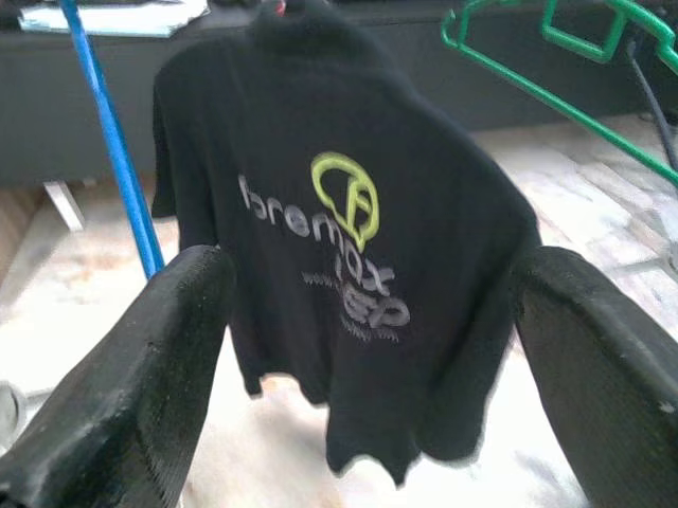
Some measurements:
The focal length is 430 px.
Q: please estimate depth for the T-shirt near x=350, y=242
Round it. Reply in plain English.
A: Along the camera's viewing axis, the T-shirt near x=350, y=242 is 13 in out.
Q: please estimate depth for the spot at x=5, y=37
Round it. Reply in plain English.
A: Along the camera's viewing axis, the spot at x=5, y=37 is 32 in out.
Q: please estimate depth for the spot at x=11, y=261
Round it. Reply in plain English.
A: Along the camera's viewing axis, the spot at x=11, y=261 is 42 in out.
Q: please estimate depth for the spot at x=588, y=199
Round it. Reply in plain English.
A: Along the camera's viewing axis, the spot at x=588, y=199 is 54 in out.
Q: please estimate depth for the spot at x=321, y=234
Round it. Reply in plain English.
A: Along the camera's viewing axis, the spot at x=321, y=234 is 15 in out.
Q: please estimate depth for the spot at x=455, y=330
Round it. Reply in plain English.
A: Along the camera's viewing axis, the spot at x=455, y=330 is 12 in out.
